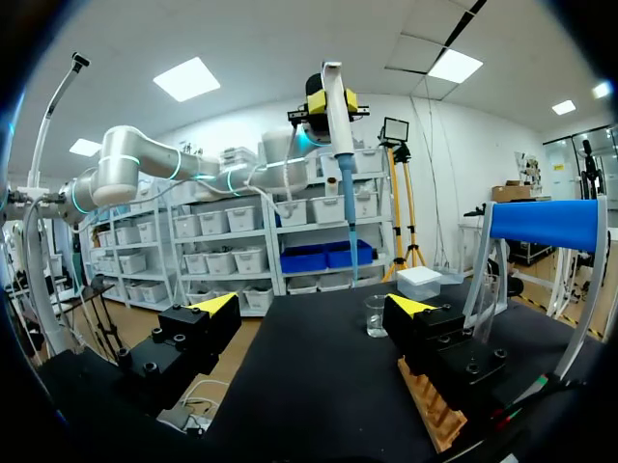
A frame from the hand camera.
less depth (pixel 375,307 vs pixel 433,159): Pixel 375,307.
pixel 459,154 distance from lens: 2.3 m.
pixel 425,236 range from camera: 2.3 m.
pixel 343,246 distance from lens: 2.2 m.
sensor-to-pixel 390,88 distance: 2.1 m.
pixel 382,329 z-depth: 0.4 m.
